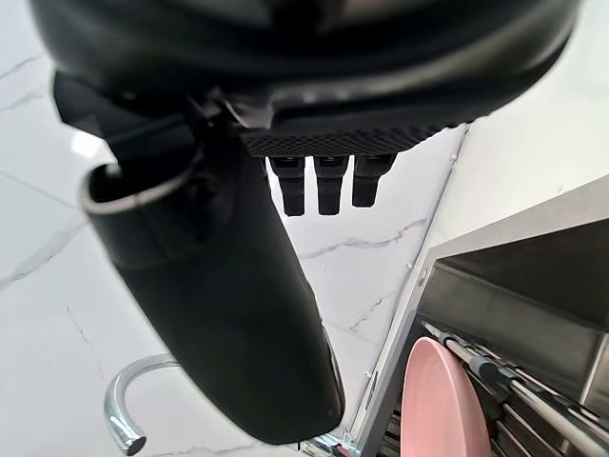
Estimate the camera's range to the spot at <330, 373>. The camera is 82 millimeters from the spot at <330, 373>.
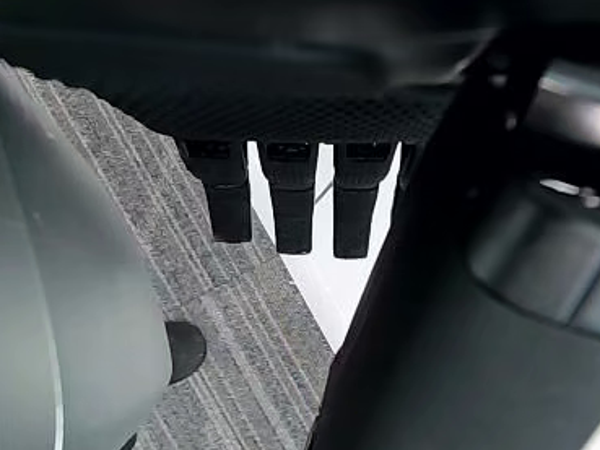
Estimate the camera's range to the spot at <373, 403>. The camera is 49 millimeters from the spot at <373, 403>.
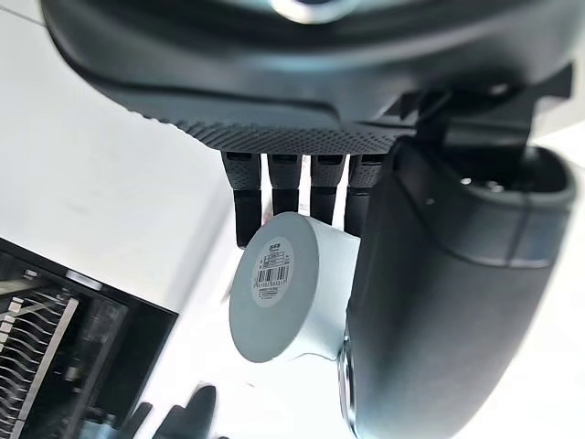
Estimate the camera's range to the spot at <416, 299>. The camera is 48 millimeters from the spot at <416, 299>.
